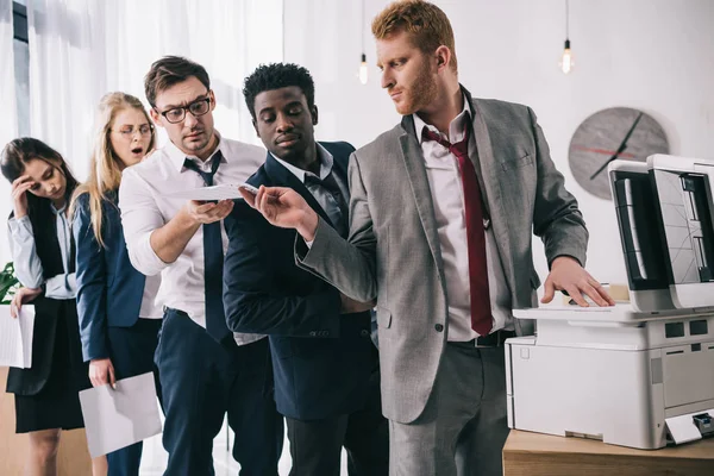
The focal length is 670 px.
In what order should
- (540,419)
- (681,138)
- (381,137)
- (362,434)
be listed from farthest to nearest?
(681,138), (362,434), (381,137), (540,419)

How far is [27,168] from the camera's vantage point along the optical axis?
2.81 metres

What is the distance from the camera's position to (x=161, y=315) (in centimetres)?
265

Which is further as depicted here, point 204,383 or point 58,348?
point 58,348

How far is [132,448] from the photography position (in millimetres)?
2693

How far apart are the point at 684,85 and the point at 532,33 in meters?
1.08

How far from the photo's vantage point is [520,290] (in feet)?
5.29

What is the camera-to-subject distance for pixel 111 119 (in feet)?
8.75

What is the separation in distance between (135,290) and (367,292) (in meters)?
1.25

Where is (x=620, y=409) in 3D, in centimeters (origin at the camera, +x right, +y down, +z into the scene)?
(49, 32, 125)

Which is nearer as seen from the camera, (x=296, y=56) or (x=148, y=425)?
(x=148, y=425)

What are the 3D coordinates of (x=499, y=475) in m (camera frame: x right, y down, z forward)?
(0.34, 0.57, 1.61)

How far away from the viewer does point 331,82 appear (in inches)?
194

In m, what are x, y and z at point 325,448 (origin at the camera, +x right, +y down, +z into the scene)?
(-0.09, 0.62, 2.00)

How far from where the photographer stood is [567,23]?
4703 millimetres

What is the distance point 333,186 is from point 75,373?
1.46 m

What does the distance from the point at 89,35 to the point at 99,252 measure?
1122 millimetres

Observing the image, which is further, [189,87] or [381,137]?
[189,87]

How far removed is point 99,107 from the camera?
2.72 meters

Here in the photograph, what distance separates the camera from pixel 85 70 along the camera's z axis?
10.0ft

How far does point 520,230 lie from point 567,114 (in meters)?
3.36

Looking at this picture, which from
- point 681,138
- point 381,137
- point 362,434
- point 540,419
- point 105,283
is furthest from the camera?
point 681,138

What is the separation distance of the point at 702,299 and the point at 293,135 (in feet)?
4.35
